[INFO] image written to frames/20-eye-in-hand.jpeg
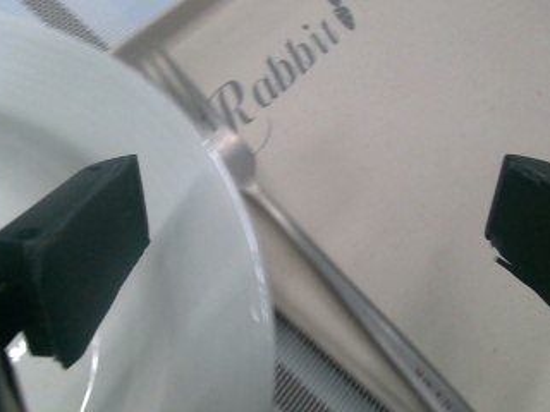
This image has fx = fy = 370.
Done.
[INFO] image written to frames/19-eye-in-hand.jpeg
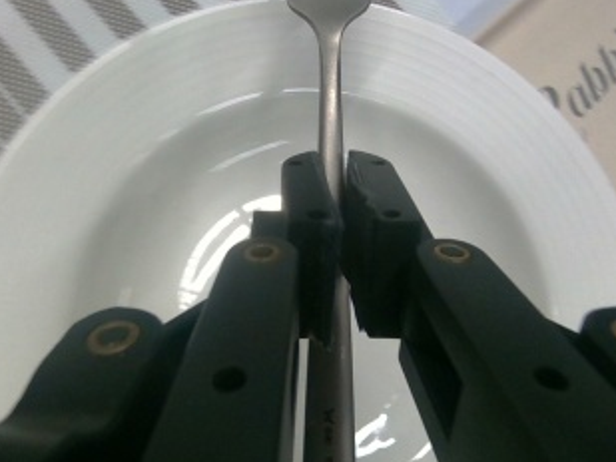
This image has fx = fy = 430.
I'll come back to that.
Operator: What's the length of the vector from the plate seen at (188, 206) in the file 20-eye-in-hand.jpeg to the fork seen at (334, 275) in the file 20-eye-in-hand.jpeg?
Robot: 2.4 in
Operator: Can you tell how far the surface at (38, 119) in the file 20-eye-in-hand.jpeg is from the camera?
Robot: 4.9 in
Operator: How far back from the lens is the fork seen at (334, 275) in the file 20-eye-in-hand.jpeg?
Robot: 5.6 in
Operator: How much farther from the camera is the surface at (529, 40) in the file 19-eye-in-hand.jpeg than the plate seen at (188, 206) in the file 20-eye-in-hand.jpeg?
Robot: 2.7 in
